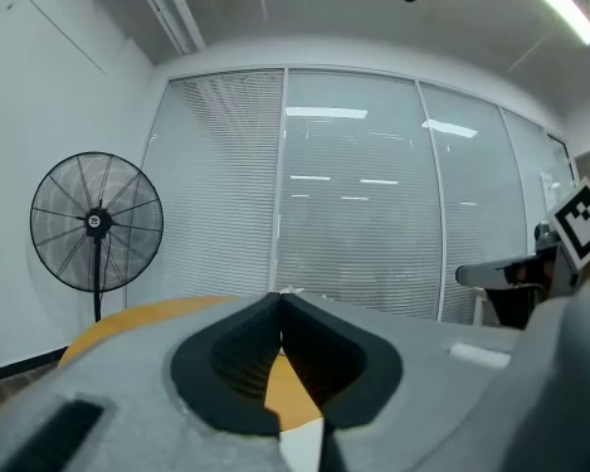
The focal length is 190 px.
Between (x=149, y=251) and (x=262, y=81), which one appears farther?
(x=262, y=81)

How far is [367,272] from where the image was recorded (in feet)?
3.66

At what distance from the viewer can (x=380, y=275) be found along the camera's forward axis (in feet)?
3.66

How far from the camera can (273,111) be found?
1124 millimetres

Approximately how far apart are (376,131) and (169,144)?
1.51m

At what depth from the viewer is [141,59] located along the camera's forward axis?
35.63 inches

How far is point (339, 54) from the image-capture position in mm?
1133

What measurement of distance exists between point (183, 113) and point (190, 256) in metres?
1.08

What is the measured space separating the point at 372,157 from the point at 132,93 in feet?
6.46

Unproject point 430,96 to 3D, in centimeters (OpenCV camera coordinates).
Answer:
(118.2, -110.5, 114.3)

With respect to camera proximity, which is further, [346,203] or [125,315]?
[346,203]

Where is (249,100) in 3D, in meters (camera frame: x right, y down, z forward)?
(-0.321, -0.977, 1.123)

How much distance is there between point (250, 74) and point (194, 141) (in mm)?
712

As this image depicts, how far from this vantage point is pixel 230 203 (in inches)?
43.78

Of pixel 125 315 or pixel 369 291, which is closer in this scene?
pixel 125 315

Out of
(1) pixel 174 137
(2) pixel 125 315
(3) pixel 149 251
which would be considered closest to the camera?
(2) pixel 125 315

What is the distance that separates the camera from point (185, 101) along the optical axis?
1.12 meters

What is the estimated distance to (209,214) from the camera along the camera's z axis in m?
1.11

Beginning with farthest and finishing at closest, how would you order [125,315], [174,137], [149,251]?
[174,137]
[149,251]
[125,315]

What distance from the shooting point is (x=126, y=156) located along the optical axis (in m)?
1.03

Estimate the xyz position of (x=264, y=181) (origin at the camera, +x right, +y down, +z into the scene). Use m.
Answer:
(-0.185, -0.331, 1.116)

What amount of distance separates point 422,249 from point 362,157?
0.70 m

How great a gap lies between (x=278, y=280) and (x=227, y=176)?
71.5 cm
